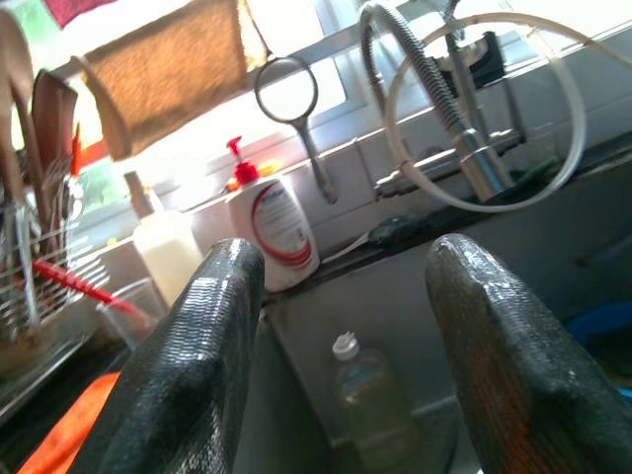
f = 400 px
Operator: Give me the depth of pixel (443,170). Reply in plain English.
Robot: The camera is 45.3 centimeters from pixel (443,170).
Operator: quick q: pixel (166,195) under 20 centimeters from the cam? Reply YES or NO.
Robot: NO.
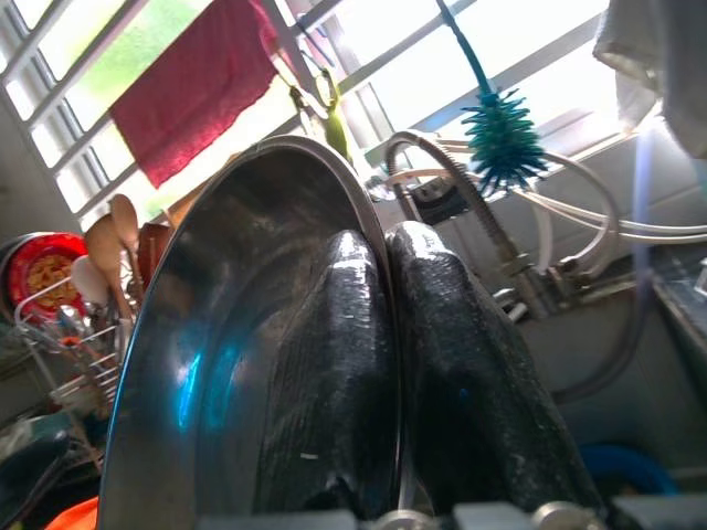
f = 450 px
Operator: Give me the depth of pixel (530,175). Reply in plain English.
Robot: The camera is 35.4 centimeters from pixel (530,175).
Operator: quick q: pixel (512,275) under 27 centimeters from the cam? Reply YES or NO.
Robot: NO.
